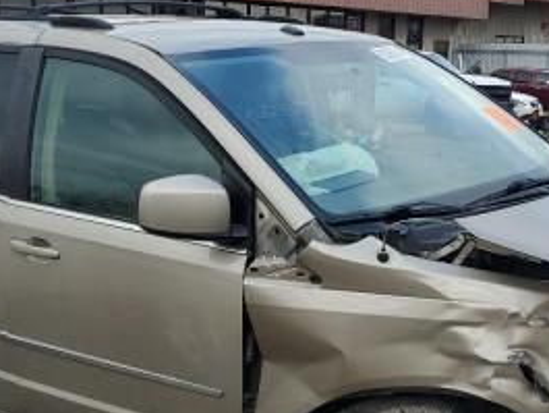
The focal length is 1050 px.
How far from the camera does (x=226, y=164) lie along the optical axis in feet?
11.3

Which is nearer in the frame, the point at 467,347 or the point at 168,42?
the point at 467,347

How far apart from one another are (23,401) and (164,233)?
3.69 feet

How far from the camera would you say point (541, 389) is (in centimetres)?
295

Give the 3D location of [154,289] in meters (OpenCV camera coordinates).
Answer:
(-0.40, 0.28, 3.50)

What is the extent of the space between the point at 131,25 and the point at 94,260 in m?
0.95

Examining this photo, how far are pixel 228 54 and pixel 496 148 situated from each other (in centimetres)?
113

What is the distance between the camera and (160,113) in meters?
3.64

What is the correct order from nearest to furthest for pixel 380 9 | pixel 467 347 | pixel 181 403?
pixel 467 347, pixel 181 403, pixel 380 9

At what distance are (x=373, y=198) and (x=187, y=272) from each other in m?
0.66

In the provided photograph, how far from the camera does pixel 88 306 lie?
3.70 m

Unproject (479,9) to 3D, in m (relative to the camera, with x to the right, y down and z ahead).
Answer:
(8.47, -8.08, 44.36)

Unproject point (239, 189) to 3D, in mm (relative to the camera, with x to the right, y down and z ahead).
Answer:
(-113, -52, 3393)

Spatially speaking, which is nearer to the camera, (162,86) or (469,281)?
(469,281)

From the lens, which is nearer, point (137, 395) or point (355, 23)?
point (137, 395)

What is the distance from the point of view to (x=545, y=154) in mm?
4340

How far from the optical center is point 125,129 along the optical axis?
12.3 feet

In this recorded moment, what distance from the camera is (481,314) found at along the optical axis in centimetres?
297

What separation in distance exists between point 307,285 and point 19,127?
1.43m

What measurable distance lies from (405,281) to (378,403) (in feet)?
1.30

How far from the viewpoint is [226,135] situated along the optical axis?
3.45 meters

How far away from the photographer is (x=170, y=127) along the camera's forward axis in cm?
360

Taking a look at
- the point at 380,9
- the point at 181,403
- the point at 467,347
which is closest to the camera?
the point at 467,347
